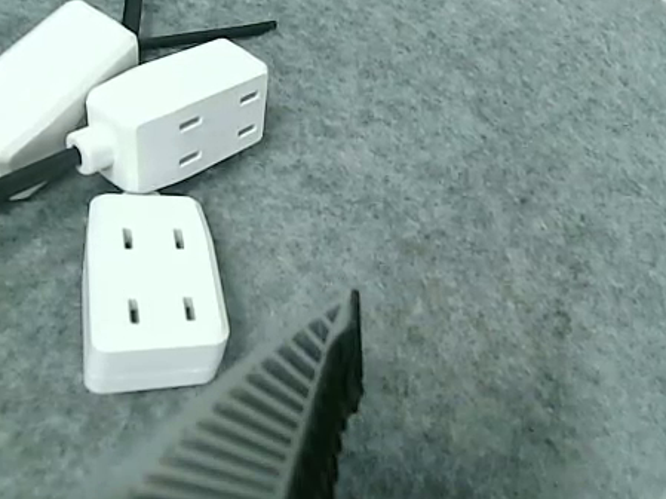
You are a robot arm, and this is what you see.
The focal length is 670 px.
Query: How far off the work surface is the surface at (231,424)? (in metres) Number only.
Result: 0.085
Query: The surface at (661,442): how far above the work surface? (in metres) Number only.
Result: 0.000
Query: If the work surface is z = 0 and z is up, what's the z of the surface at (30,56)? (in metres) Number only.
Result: 0.029
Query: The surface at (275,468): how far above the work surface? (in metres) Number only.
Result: 0.091
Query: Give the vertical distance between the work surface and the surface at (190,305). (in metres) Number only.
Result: 0.026
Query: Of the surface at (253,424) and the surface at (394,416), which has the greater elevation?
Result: surface at (253,424)
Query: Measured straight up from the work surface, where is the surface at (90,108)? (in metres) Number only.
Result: 0.027
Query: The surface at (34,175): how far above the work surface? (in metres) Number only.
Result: 0.019
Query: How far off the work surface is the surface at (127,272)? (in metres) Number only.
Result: 0.024
